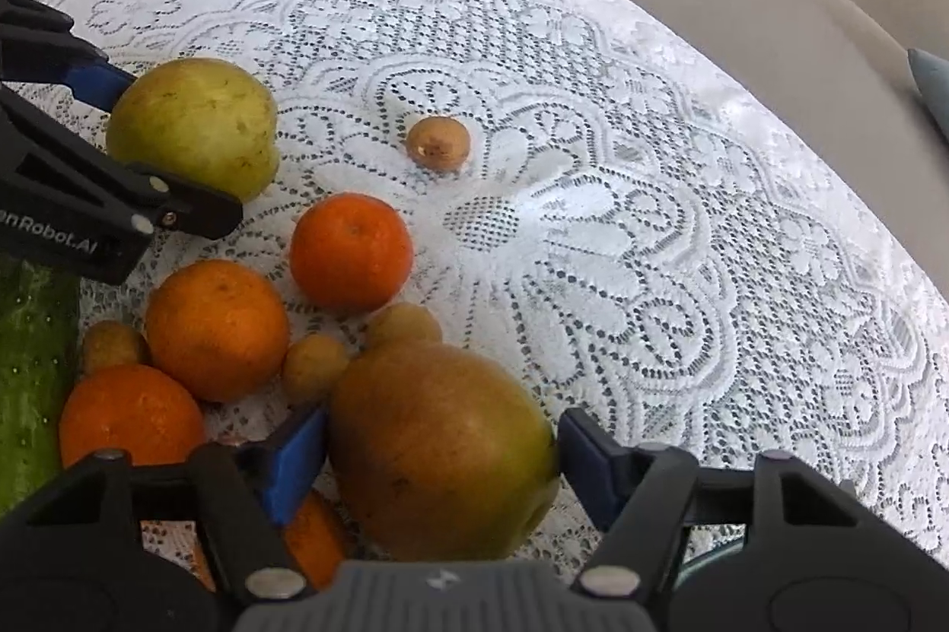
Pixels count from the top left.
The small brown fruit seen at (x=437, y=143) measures three centimetres across.
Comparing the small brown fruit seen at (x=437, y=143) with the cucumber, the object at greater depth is the small brown fruit.
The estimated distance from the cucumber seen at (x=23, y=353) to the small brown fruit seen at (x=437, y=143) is eighteen centimetres.
